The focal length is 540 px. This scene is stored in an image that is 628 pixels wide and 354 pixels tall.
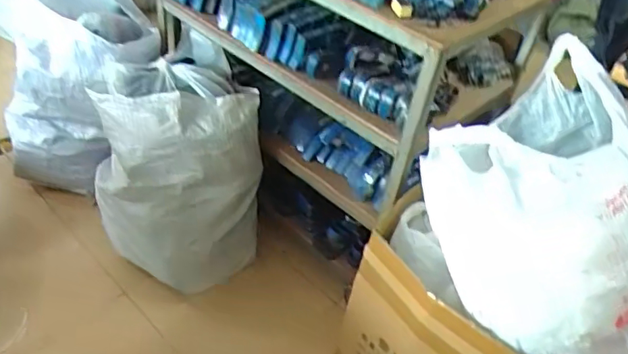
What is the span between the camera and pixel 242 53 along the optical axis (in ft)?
4.979

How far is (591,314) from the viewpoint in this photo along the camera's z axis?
40.93 inches

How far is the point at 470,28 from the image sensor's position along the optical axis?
123.3 centimetres

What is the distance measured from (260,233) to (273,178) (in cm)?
24.1

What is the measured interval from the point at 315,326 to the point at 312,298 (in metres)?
0.130

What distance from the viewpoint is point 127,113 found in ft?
4.734

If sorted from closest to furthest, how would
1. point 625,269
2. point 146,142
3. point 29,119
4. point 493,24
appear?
1. point 625,269
2. point 493,24
3. point 146,142
4. point 29,119

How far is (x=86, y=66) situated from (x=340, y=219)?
2.865 feet

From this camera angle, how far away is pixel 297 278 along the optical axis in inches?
72.92

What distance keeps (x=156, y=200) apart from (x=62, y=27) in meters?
0.548

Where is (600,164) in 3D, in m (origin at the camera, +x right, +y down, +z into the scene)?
(0.573, -0.025, 1.077)

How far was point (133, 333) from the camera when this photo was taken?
1614mm

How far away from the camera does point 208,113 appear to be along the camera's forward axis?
1515 mm

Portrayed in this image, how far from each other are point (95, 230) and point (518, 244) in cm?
132.2

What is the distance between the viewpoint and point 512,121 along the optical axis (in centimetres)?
137.0

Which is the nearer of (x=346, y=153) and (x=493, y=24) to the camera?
(x=493, y=24)

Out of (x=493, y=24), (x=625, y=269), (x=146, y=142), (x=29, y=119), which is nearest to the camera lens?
(x=625, y=269)

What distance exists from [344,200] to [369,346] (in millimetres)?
425

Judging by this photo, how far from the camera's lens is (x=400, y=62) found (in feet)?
4.872

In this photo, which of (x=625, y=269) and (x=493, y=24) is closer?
(x=625, y=269)

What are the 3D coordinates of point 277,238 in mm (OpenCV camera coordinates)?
(-129, 215, 1894)

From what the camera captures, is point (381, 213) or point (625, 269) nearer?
point (625, 269)

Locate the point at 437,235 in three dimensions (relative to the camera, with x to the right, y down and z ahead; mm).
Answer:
(296, 140, 1294)
